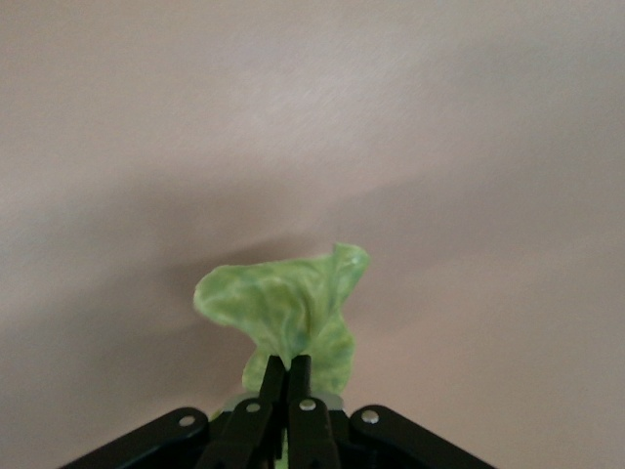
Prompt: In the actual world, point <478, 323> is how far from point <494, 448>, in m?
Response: 0.114 meters

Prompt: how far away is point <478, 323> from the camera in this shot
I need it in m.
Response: 0.275 meters

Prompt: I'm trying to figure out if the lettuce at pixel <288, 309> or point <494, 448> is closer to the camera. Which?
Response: the lettuce at pixel <288, 309>

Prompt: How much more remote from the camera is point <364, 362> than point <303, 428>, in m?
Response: 0.166 meters

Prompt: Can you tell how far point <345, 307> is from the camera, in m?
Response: 0.257 meters

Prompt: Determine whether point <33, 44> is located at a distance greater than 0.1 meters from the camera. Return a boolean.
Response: true

